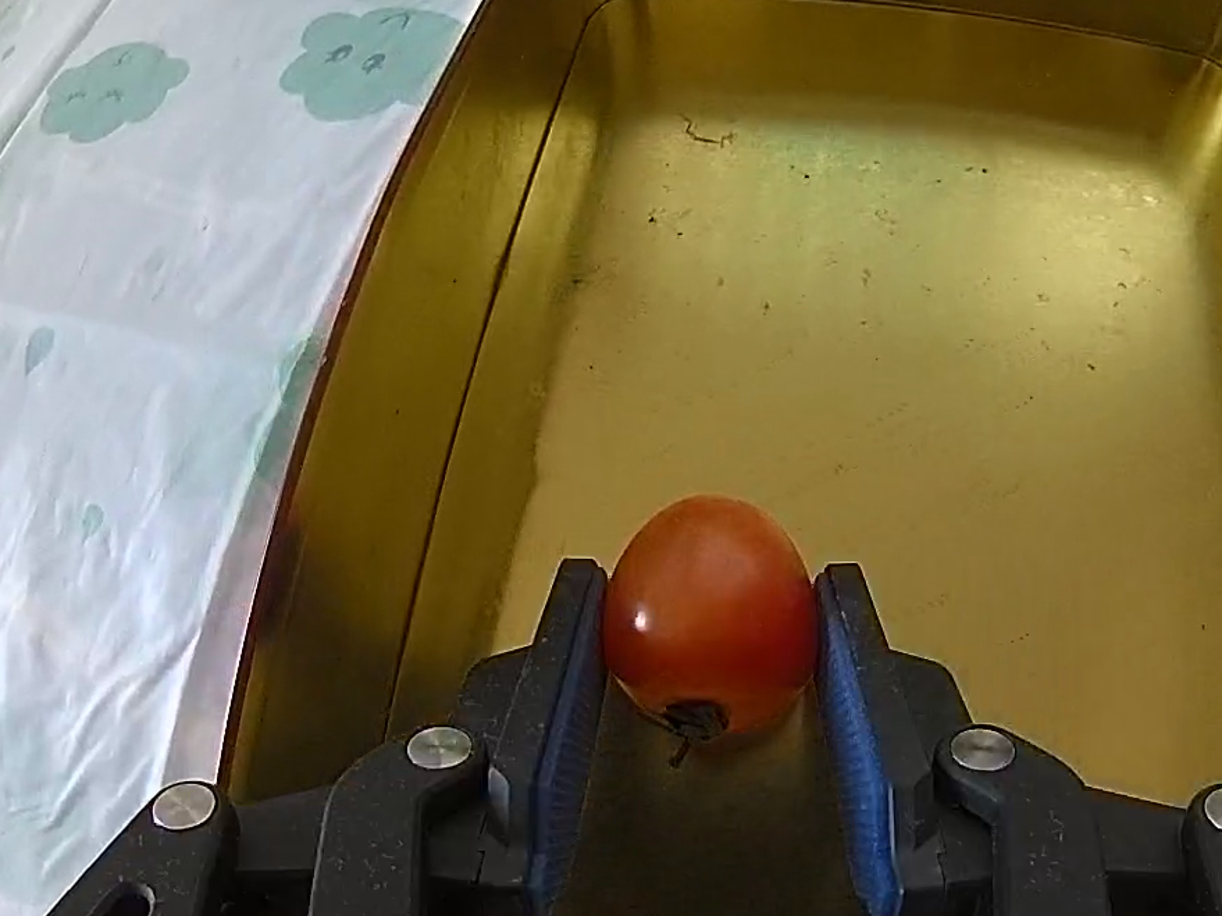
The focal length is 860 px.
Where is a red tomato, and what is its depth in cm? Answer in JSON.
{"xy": [713, 610], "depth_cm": 10.4}
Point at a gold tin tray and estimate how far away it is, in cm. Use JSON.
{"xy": [976, 216], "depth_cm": 17.1}
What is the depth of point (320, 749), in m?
0.100
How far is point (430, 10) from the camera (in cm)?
21.5
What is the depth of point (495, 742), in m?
0.080
